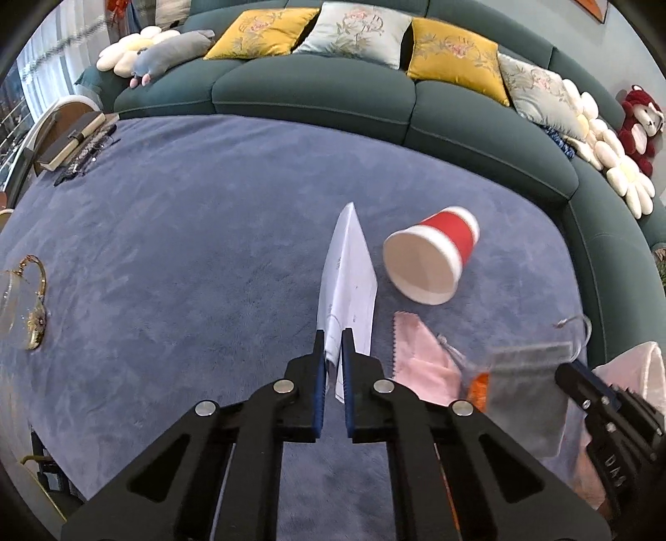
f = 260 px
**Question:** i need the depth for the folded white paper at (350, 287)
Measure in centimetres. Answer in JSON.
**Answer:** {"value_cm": 15.0}

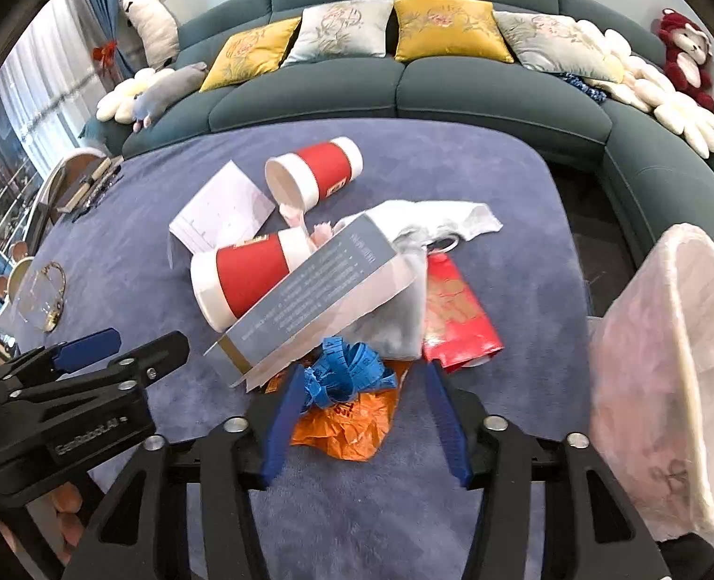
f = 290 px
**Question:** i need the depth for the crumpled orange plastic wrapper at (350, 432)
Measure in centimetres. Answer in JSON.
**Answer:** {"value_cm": 15.2}

